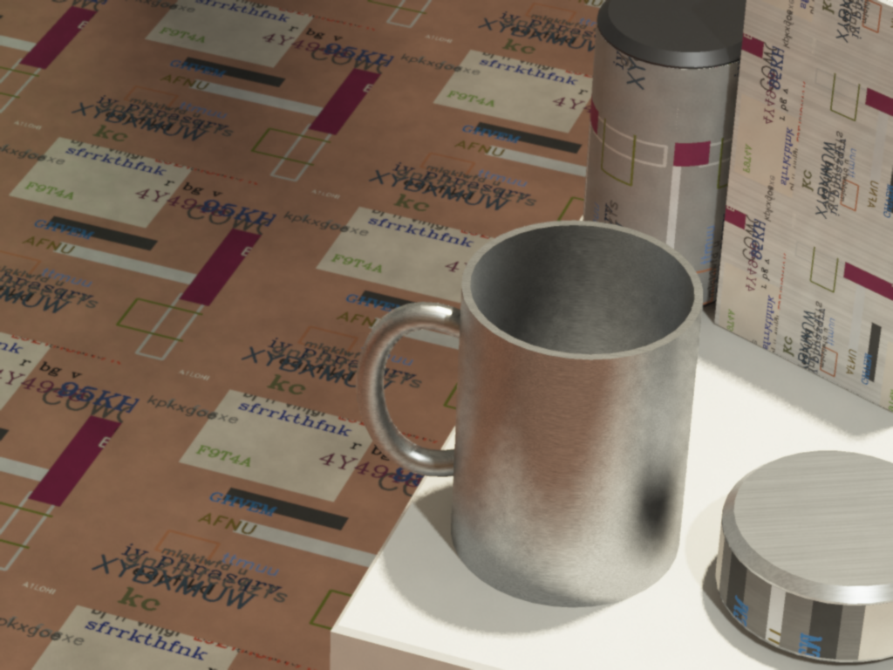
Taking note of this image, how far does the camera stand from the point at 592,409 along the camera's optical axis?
1.14 m

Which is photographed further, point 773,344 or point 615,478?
point 773,344

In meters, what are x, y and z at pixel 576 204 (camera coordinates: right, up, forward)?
(0.113, 0.113, 2.887)

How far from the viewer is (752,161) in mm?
1283

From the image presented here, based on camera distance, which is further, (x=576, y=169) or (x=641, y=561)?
(x=576, y=169)

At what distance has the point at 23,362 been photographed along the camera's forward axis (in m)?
2.67

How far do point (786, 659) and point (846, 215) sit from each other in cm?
18.5

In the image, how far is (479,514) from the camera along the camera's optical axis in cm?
118.8

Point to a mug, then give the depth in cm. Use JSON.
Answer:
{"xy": [560, 422], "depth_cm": 114.5}

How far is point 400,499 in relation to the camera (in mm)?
2548

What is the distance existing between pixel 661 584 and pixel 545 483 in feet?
0.24

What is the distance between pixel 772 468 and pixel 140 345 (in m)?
1.54

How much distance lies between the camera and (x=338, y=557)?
249.0cm

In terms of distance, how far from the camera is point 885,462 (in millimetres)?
1210

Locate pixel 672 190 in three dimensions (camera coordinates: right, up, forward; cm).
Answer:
(8.8, 5.6, 130.2)

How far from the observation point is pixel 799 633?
116.4 centimetres

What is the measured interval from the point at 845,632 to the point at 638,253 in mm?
153
